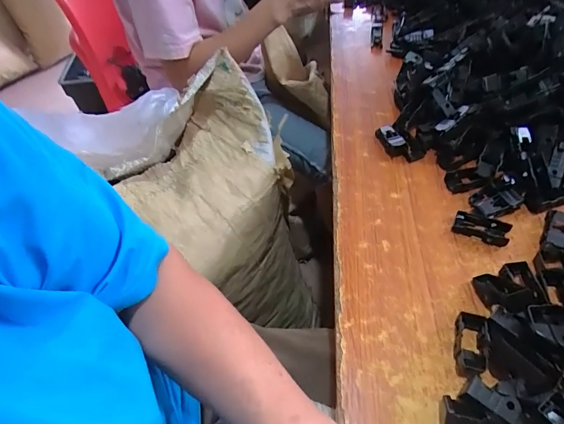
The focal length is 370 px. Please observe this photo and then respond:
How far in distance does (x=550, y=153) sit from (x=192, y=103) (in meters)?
0.461

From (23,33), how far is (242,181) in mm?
2116

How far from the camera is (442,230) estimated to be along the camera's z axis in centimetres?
41.0

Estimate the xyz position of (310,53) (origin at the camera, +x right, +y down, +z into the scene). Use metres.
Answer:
(0.068, -0.376, 0.886)

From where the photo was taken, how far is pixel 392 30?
691mm

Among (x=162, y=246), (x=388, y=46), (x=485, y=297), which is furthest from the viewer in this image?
(x=388, y=46)

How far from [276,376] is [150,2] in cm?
55.8

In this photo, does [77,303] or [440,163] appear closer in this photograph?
[77,303]

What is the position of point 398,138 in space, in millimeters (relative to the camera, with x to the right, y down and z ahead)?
(152, -96, 488)

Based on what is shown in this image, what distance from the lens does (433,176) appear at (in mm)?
460

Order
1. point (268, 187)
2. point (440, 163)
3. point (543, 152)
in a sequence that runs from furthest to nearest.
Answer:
point (268, 187), point (440, 163), point (543, 152)

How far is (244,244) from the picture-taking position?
54.6 centimetres

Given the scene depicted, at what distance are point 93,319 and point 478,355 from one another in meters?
0.303

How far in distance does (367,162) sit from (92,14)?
84.5 centimetres

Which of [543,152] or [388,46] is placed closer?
[543,152]

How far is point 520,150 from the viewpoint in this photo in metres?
0.429

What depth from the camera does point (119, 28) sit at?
0.844 meters

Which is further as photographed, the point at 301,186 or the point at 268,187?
the point at 301,186

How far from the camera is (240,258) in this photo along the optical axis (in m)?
0.545

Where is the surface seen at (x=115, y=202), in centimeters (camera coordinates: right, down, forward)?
(-12.8, -0.8, 28.7)

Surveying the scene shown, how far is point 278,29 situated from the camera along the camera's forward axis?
714 mm

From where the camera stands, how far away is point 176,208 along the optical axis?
0.498m

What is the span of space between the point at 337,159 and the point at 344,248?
14.3 centimetres
